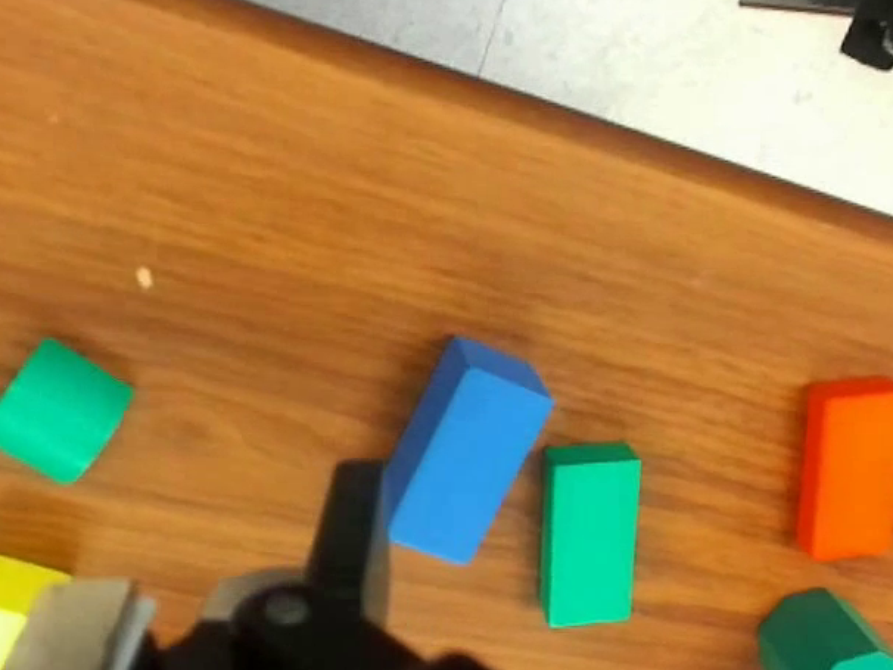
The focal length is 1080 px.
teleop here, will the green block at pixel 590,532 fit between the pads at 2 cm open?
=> no
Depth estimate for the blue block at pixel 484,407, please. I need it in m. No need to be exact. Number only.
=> 0.32
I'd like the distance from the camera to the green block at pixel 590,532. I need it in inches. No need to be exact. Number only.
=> 14
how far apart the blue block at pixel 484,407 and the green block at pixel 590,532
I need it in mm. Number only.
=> 68
